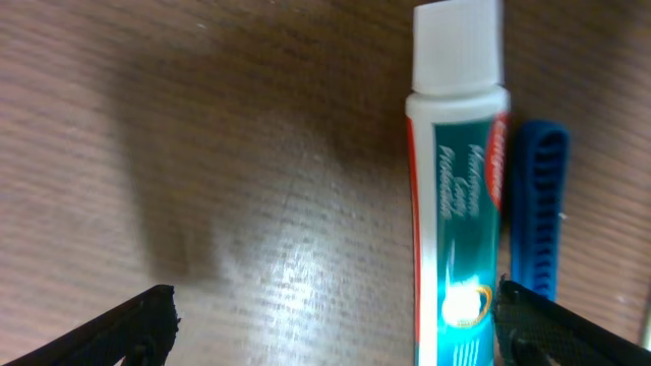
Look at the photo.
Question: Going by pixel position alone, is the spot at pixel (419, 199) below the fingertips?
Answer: Nope.

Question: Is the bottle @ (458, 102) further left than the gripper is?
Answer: Nope.

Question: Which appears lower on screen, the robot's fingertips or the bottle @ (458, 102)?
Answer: The robot's fingertips.

